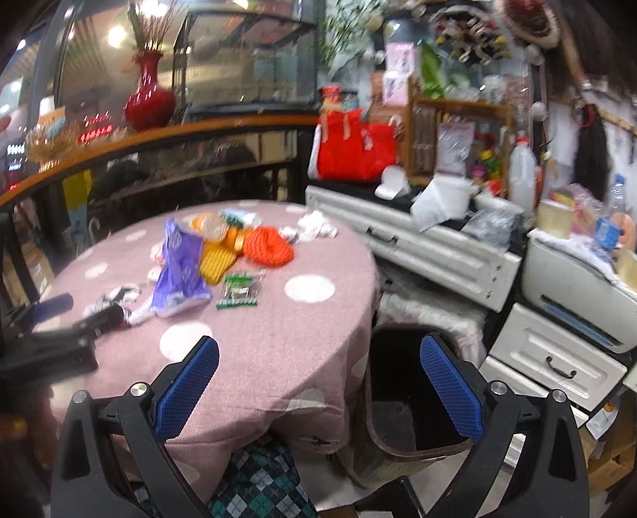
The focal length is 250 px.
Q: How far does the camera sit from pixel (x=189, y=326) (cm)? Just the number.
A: 27.6
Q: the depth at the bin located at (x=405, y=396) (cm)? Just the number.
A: 61.2
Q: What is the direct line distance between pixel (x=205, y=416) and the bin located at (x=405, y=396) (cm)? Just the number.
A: 62.0
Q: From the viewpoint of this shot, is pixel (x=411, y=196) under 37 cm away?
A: No.
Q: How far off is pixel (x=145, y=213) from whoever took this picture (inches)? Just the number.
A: 42.5
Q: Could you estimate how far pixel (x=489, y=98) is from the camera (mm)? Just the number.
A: 468
